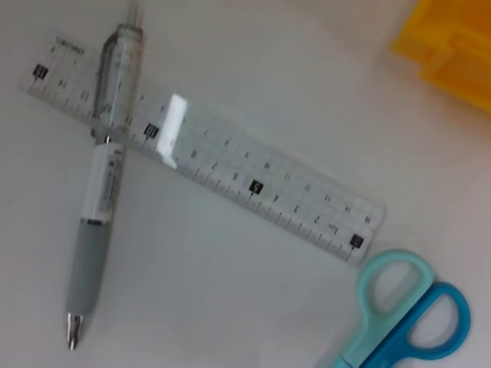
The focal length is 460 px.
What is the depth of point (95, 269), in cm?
19.8
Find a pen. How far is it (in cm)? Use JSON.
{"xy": [118, 73], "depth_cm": 19.9}
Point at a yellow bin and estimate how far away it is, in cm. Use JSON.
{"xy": [446, 36], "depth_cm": 14.4}
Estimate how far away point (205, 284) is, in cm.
20.2
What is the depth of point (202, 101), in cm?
20.4
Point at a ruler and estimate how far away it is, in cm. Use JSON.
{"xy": [176, 132], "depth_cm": 20.3}
